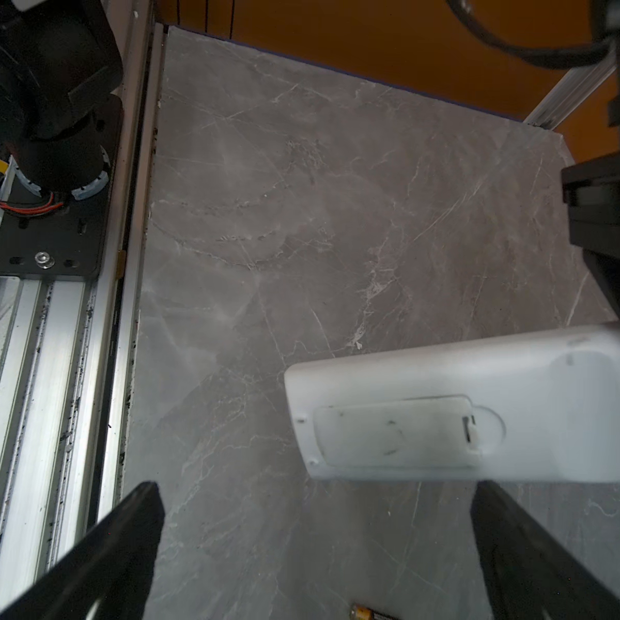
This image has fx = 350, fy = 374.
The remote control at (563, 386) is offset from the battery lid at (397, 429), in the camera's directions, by 48 millimeters to the right, 19 millimeters up and 18 millimeters back.
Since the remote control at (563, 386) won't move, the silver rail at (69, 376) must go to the right in the image to meet it.
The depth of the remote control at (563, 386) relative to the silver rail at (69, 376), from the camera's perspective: closer.
